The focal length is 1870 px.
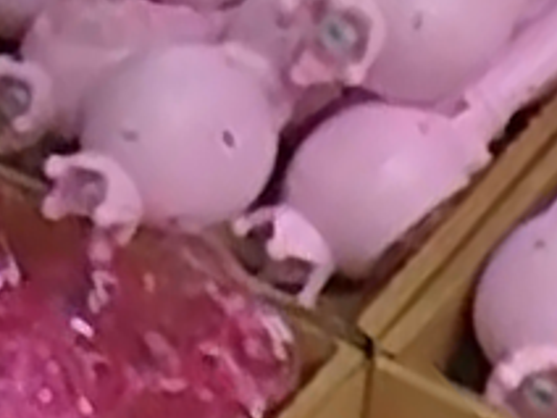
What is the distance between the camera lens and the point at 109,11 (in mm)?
958

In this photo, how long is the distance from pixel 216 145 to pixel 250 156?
0.072 ft

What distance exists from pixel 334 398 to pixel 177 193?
120 millimetres

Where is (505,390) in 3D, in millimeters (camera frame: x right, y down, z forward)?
(95, 76, 801)

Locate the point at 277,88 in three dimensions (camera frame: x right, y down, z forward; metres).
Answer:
(-0.001, -0.056, 0.875)

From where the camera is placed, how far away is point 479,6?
0.853m

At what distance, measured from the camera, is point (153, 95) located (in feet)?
2.743

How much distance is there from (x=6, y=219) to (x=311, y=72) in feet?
0.518

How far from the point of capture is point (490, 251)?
85.5cm

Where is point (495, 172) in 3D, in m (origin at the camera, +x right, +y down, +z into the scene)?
(0.102, -0.018, 0.896)

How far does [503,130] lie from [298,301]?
0.134 metres

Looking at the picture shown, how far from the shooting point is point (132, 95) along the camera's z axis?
840 mm

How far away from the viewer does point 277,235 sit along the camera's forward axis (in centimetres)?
87.1

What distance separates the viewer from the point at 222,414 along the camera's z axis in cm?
77.6

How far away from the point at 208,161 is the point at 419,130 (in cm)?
9.9

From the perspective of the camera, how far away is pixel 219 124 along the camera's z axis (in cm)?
84.8

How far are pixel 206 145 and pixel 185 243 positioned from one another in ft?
0.151

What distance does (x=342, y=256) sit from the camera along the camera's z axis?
0.870 metres
